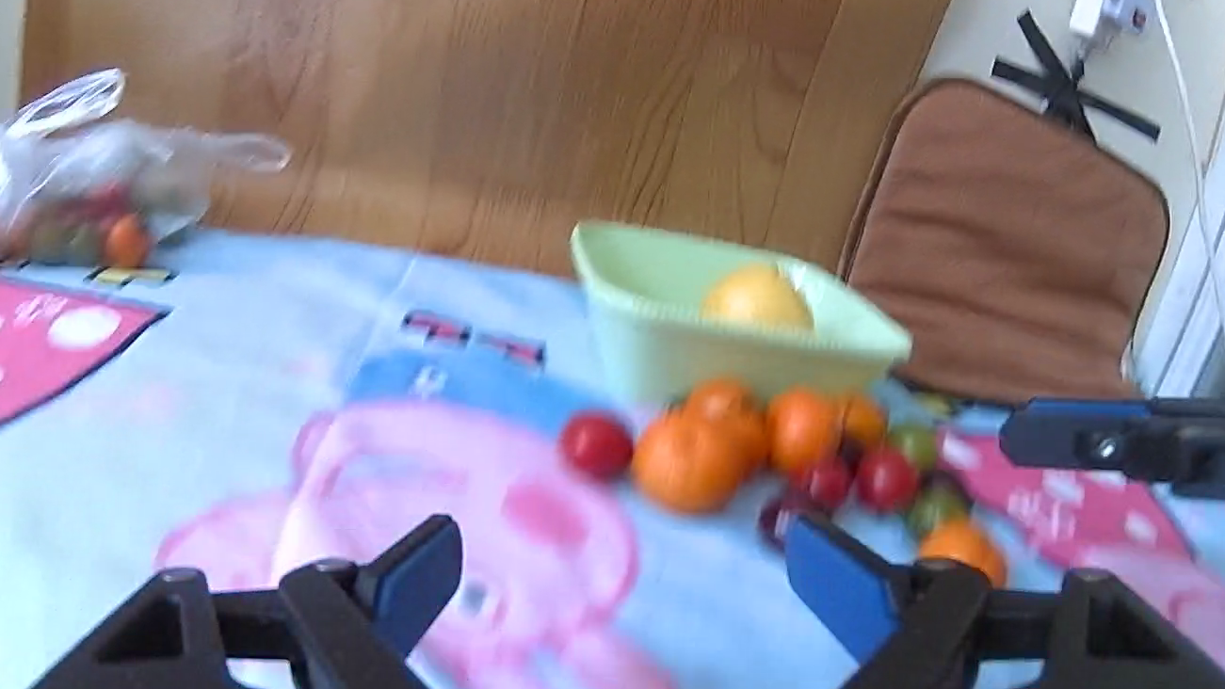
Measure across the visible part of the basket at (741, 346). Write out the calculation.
Real span: about 16.1 cm
Edges: (587, 309), (908, 356)
Span in the image = sqrt((908 - 587)^2 + (356 - 309)^2) = 324 px
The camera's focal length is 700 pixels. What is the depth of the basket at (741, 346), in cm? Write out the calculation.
Depth = focal length * real span / span in the image = 700 * 16.1 / 324 = 34.8 cm
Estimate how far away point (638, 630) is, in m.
0.206
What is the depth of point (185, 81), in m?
0.435
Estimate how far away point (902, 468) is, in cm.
28.7
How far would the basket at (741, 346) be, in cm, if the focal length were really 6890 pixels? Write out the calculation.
Depth = focal length * real span / span in the image = 6890 * 16.1 / 324 = 342.4 cm
